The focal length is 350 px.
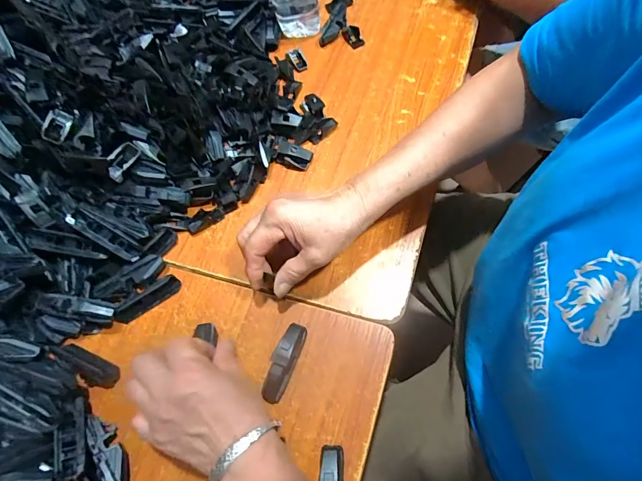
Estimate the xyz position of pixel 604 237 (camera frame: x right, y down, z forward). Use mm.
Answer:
(176, -2, 201)

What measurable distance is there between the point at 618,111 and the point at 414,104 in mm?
272

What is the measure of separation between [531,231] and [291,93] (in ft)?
1.209

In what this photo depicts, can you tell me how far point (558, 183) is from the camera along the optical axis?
0.245 meters

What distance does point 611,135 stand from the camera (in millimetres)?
211

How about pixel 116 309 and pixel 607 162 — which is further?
pixel 116 309

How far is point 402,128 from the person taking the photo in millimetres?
458

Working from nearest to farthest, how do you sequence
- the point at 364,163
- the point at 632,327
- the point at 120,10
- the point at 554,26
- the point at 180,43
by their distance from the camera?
the point at 632,327
the point at 554,26
the point at 364,163
the point at 180,43
the point at 120,10

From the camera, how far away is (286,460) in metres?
0.262

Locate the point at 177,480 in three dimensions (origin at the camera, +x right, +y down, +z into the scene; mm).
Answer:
(-132, 225, 332)

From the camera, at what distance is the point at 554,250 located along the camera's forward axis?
236 mm

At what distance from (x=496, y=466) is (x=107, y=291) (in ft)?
1.432

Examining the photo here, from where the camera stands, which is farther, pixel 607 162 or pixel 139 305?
pixel 139 305

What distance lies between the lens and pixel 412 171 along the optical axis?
331mm

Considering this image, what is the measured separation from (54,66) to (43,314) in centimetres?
27.0

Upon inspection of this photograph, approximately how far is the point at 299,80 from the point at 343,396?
0.417 m

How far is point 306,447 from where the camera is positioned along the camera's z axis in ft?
1.051

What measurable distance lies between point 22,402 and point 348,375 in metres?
0.285

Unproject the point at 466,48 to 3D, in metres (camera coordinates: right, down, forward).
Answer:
(0.208, -0.270, 0.502)

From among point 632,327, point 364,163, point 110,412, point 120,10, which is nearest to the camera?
point 632,327

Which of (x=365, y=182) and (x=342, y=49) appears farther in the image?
(x=342, y=49)

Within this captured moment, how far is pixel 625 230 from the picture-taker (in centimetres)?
18.9

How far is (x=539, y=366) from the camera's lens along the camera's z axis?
22.1 cm
